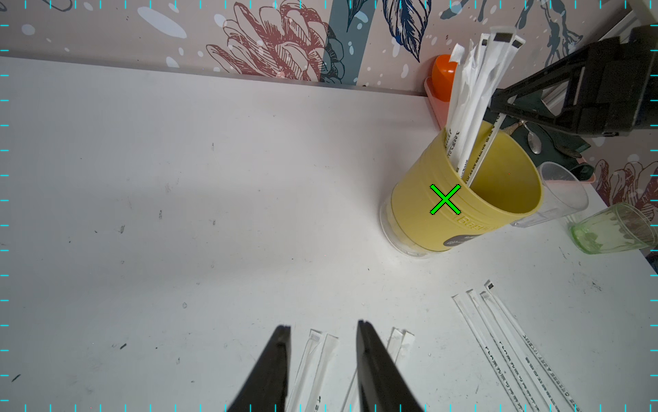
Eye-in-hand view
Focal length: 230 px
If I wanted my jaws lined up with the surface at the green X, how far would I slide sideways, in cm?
right: 12.1 cm
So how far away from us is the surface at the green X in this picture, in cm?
around 23.2 cm
